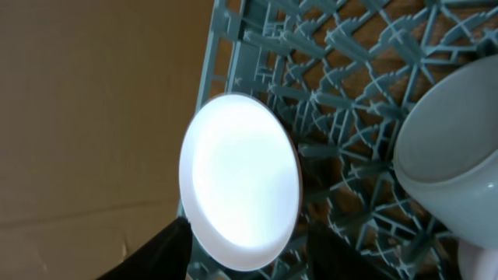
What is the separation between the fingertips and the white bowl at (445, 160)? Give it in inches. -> Approx. 5.1 inches.
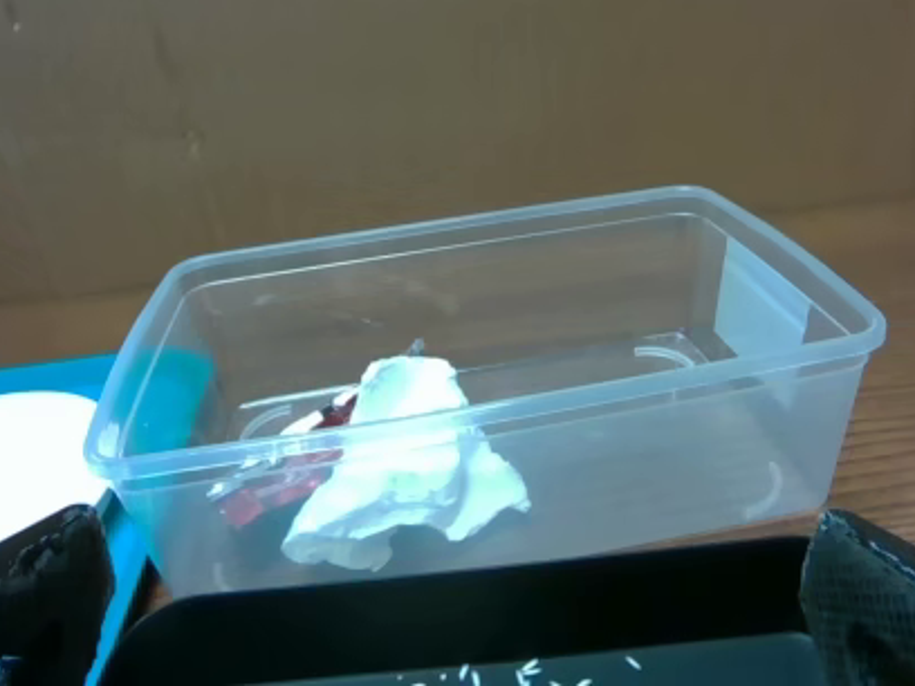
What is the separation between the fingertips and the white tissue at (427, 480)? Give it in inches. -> Approx. 7.8 inches.
